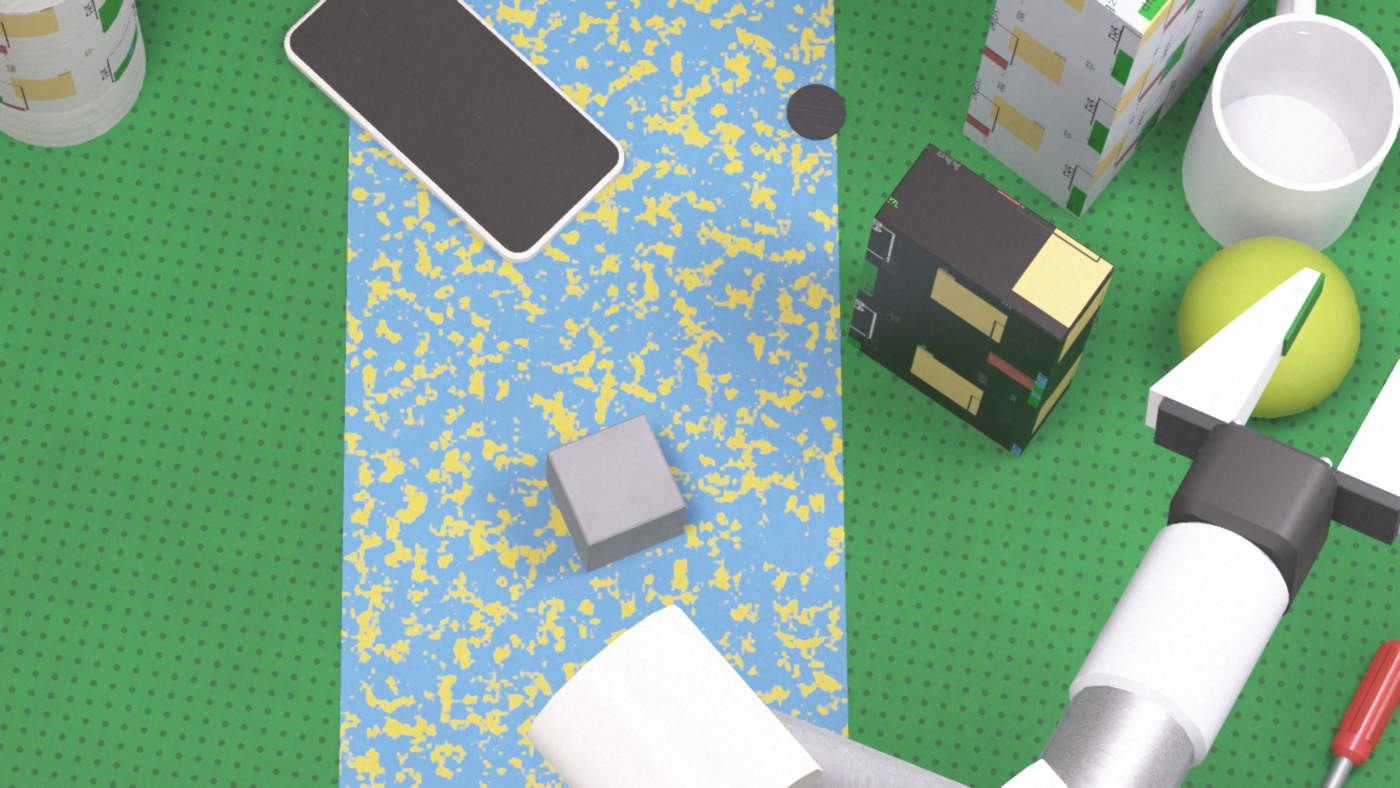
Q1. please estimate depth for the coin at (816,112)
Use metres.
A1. 1.90

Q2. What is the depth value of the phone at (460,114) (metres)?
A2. 1.89

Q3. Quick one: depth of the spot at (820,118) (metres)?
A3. 1.90

